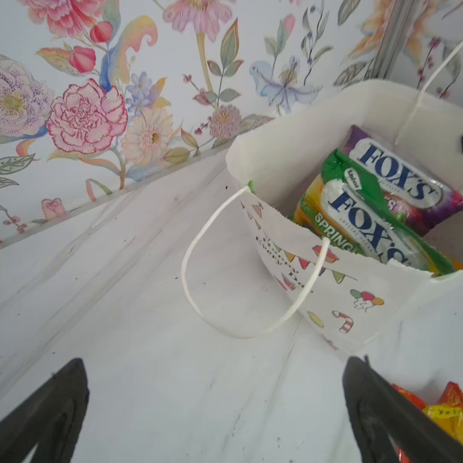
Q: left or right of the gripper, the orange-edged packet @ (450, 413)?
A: Hmm, right.
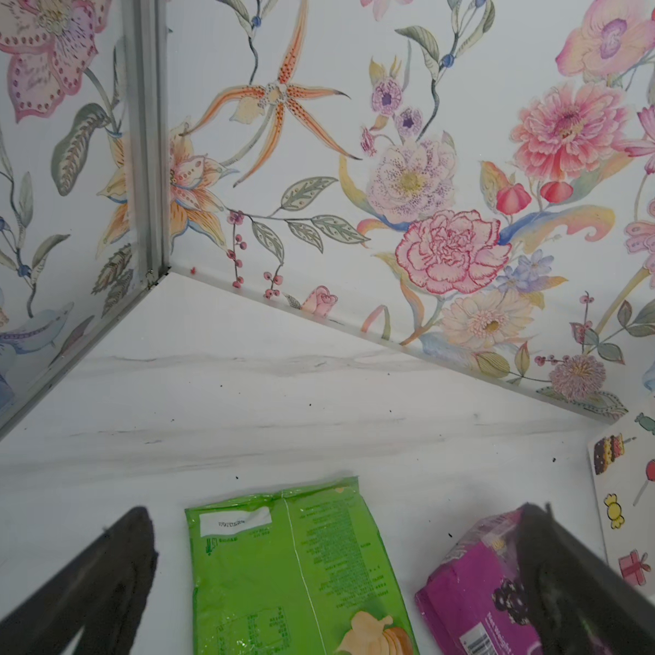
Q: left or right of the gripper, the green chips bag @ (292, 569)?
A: Hmm, left.
